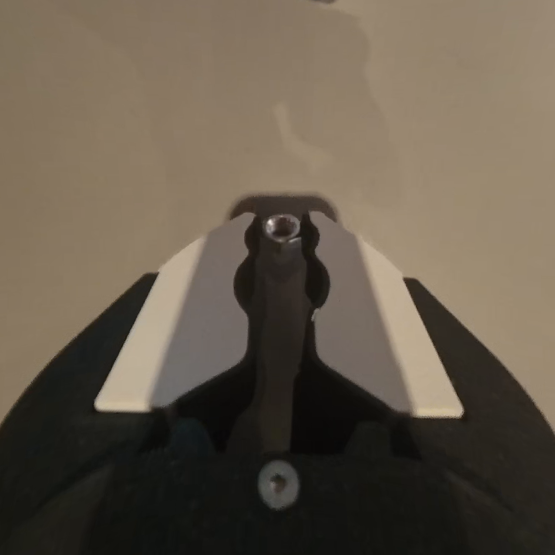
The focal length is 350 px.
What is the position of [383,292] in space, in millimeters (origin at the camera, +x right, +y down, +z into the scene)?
(27, 3, 90)

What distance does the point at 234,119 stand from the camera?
160mm

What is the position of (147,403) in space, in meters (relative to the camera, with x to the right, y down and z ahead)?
(-0.023, 0.022, 0.066)

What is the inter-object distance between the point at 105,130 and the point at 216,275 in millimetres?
122

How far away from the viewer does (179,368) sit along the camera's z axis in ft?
0.235

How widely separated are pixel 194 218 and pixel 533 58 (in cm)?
17.1

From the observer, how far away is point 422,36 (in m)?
0.156

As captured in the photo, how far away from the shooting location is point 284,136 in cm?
15.7

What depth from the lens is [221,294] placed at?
89 mm

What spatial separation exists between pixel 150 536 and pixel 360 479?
0.028m

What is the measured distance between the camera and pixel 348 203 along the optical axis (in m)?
0.150

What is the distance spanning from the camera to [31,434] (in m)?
0.062

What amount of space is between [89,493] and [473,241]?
0.485 ft

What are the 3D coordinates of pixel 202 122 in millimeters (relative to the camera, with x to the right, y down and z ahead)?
(-36, -76, 161)

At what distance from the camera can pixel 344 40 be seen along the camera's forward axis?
159 millimetres

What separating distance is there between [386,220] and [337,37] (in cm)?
9.5

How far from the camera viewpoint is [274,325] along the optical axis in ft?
0.484
